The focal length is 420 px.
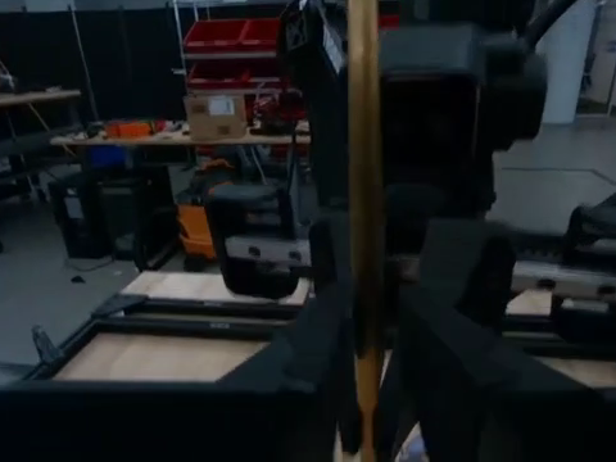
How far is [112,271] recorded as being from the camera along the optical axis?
272.4cm

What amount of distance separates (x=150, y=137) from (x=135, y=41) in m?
2.20

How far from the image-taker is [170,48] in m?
4.28

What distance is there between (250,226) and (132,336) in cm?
50.8

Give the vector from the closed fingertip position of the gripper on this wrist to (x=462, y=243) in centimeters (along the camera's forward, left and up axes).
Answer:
(2.9, -3.4, 1.6)

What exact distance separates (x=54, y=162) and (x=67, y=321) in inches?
83.70

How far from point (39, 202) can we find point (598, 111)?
6.47 metres

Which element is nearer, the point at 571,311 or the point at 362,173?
the point at 362,173

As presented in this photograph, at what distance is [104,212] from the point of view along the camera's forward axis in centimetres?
277.9

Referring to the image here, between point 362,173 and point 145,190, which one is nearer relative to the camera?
point 362,173

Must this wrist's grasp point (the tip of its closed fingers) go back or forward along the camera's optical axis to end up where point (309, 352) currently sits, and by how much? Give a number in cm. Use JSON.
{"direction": "back", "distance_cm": 4.0}

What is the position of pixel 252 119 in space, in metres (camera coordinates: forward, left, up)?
(2.787, 0.363, 0.733)

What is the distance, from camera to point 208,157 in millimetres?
3161

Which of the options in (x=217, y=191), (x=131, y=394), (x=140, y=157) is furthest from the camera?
(x=140, y=157)

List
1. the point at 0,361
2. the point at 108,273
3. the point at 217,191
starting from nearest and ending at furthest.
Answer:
the point at 217,191 → the point at 0,361 → the point at 108,273

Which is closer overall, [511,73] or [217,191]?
[511,73]

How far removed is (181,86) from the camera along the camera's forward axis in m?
4.34

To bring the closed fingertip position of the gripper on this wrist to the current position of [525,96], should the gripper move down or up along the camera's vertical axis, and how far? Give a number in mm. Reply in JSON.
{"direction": "up", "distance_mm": 68}

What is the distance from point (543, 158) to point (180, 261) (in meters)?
4.04

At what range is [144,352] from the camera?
58.5 cm

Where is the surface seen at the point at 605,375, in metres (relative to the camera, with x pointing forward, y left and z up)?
(0.478, -0.366, -0.178)

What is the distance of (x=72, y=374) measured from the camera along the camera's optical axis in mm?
553

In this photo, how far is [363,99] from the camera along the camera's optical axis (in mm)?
90

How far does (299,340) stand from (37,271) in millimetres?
3225

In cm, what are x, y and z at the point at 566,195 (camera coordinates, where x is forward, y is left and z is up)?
(351.9, -230.6, 31.6)

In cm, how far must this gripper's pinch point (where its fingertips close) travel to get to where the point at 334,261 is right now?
5.2

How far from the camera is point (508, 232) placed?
0.452 feet
